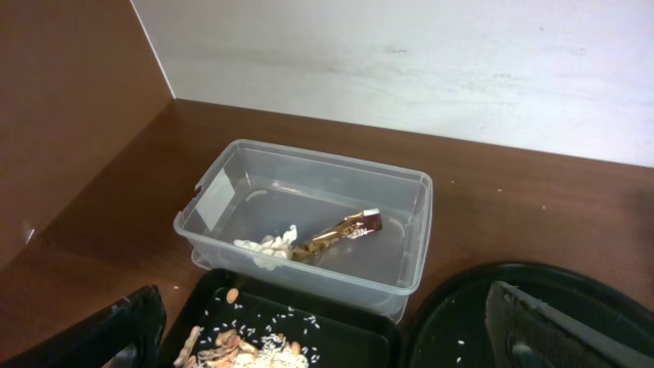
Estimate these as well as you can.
**Question:** If the gripper moves 150 millimeters in the direction it points, is it still short of the gold-brown wrapper at (360, 224), or not? Answer yes or no.
**Answer:** yes

**Question:** By how much, and which way, is the gold-brown wrapper at (360, 224) off to the side of the gripper? Tell me briefly.
**Answer:** Approximately 49 millimeters to the right.

